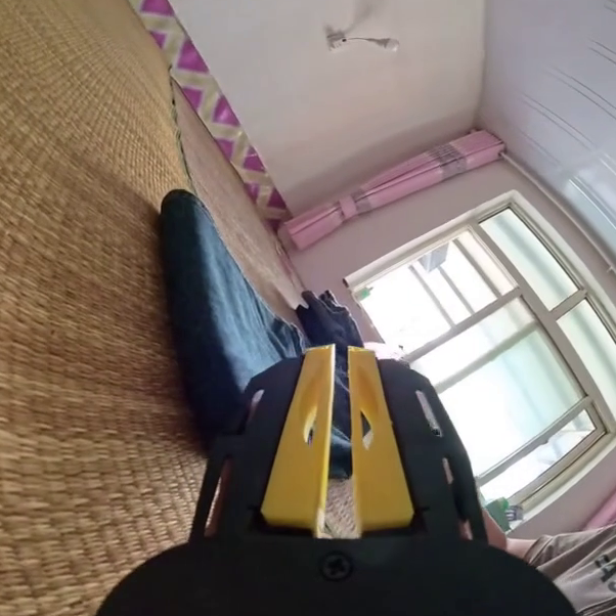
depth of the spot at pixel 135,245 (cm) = 27.7
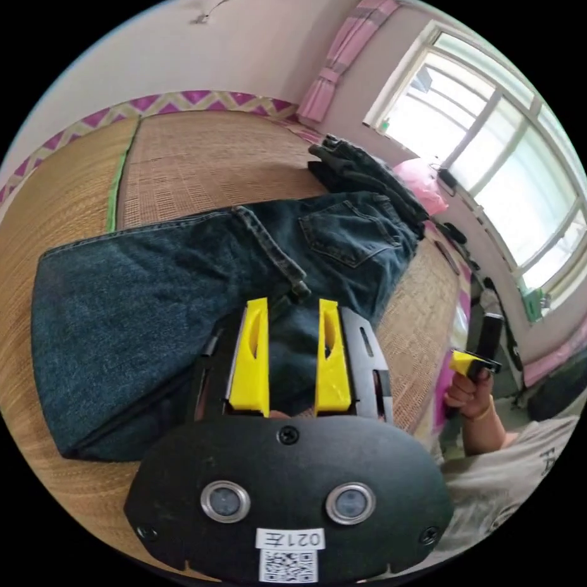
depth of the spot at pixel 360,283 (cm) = 37.2
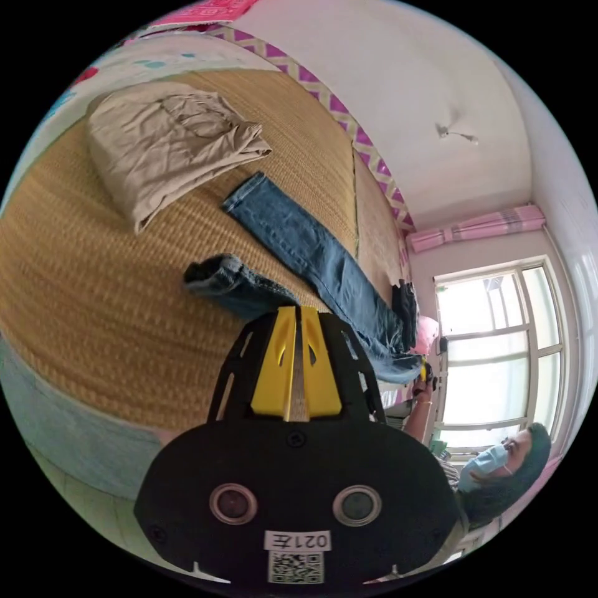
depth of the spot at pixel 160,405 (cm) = 20.6
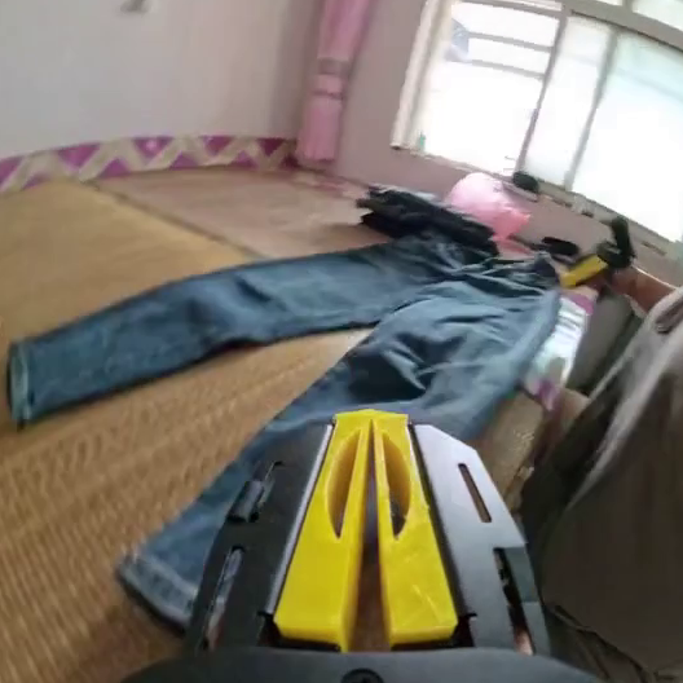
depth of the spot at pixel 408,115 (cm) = 256.3
